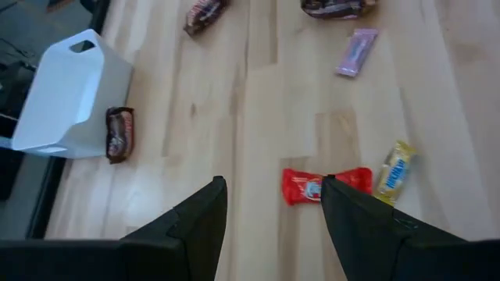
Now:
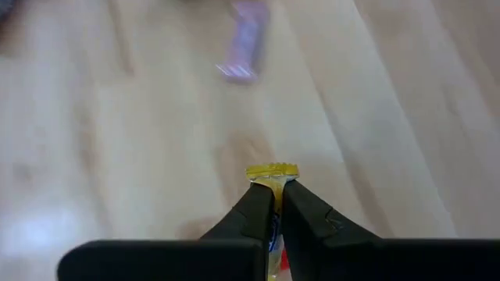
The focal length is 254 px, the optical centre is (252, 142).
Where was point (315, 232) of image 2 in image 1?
on the gripper
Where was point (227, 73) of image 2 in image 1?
[338, 70]
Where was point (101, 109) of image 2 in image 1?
[250, 81]
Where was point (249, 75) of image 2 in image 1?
[354, 72]
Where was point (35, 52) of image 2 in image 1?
[219, 44]
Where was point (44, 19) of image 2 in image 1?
[230, 26]
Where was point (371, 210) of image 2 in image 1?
[421, 173]
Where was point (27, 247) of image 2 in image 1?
[184, 152]
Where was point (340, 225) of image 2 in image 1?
on the gripper
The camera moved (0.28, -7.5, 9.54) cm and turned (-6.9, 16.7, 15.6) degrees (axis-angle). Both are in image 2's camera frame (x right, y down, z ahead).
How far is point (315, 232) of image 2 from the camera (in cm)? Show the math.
Match in image 1: it moves with the camera, so can't triangulate
Depth ≈ 6.1 cm
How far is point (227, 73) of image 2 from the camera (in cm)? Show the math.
Match in image 1: (338, 70)
Lens distortion: small
With the camera's turn undone = (338, 70) rotated by (6.9, -16.7, -15.6) degrees = (237, 29)
Shift in y = 29 - 73 = -44 px
Pixels from centre = 29 - 142 = -113 px
Depth = (focal length × move down - pixels from centre × move ahead) / shift = (254 × (-7.5) - (-113) × 9.54) / (-44) = (-1905 - (-1078.02)) / (-44) = -826.98 / (-44) = 18.8 cm
